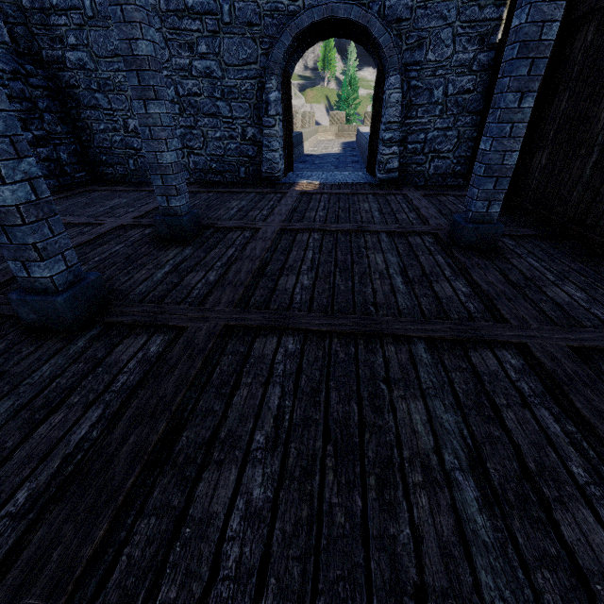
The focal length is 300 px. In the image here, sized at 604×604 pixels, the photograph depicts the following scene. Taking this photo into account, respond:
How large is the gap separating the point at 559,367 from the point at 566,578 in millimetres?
1502

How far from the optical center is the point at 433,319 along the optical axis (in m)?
2.96

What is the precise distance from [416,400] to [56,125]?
11132 millimetres

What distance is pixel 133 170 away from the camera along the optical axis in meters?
9.47

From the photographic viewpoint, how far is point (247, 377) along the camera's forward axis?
2.33 meters

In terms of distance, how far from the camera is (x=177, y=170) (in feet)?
14.9

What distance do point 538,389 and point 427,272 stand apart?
6.39 feet

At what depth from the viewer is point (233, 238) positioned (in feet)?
16.4

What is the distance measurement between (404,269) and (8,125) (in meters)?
3.99

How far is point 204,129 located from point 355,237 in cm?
646

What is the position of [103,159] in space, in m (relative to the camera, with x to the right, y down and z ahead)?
(-6.18, -4.45, 9.39)

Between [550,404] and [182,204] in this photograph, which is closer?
[550,404]

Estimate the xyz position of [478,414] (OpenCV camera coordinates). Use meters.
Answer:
(1.18, 0.75, 2.01)

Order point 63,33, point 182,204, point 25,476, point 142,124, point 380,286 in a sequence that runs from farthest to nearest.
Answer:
point 63,33, point 182,204, point 142,124, point 380,286, point 25,476

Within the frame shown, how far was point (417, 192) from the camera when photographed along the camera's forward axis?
7.72 metres

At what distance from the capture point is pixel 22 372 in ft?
7.88

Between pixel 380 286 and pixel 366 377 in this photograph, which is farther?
pixel 380 286

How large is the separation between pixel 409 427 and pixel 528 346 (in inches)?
57.0

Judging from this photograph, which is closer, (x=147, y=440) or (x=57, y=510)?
(x=57, y=510)

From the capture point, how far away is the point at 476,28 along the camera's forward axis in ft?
22.6

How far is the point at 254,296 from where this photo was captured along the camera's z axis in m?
3.37

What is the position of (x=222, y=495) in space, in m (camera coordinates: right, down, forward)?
(-0.42, 1.03, 1.60)

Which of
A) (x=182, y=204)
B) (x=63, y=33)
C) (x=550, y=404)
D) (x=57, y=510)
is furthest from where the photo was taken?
(x=63, y=33)
